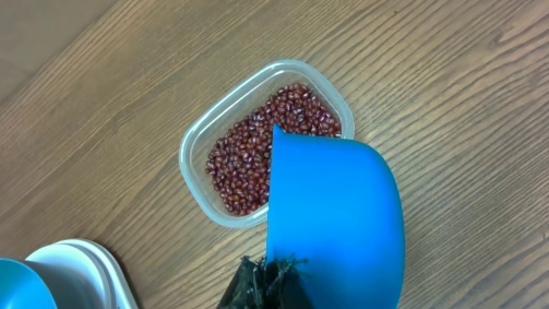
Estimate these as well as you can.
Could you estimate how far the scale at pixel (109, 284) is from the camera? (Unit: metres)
0.387 m
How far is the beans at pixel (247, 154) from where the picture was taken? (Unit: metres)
0.348 m
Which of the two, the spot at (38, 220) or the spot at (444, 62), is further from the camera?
the spot at (38, 220)
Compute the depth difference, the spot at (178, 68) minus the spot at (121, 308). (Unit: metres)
0.067 m
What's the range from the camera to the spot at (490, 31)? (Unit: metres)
0.351 m
